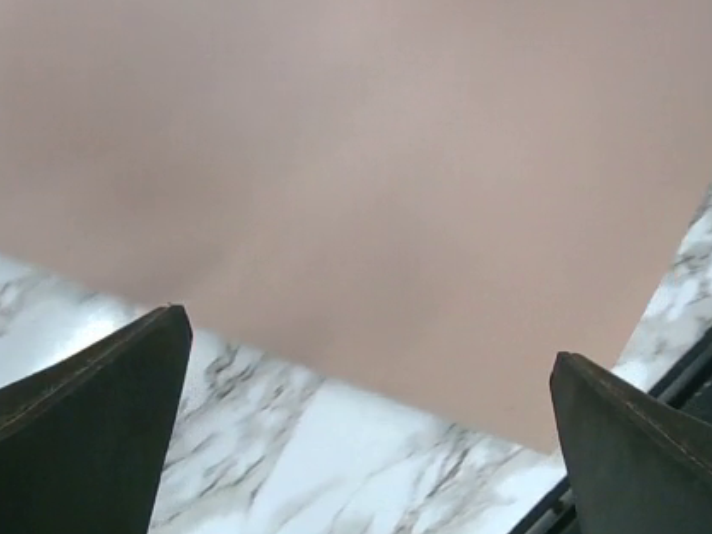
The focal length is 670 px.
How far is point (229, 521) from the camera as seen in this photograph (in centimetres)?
28.8

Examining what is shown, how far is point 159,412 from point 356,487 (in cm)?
19.0

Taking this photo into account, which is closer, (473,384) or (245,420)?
(245,420)

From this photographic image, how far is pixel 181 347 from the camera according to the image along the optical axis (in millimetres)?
158

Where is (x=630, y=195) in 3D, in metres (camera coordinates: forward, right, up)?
(0.315, 0.132, 0.034)

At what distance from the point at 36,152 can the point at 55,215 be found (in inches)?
0.81

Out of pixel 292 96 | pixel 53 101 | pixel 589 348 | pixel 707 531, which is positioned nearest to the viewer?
pixel 707 531

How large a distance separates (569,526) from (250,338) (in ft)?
0.81

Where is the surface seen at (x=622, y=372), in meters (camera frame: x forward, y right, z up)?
(0.360, 0.147, -0.058)

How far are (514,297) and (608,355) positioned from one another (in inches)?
3.16

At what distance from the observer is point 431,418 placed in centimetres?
31.3

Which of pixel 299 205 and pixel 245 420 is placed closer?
pixel 299 205

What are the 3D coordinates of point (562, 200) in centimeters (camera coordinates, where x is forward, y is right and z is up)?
(29.9, 9.4, 3.0)

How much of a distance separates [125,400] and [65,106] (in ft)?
0.41

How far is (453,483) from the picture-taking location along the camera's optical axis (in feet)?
1.10

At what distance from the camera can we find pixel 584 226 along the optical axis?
12.18 inches

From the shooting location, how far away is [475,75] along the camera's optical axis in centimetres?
26.2

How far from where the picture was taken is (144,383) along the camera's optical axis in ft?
0.43

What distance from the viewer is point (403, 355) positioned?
0.965 feet

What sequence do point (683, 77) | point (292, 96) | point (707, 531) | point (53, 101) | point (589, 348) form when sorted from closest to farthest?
point (707, 531) < point (53, 101) < point (292, 96) < point (683, 77) < point (589, 348)

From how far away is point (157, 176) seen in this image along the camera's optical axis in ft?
0.75

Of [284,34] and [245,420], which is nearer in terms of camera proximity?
[284,34]

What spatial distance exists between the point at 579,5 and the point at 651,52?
0.154 feet
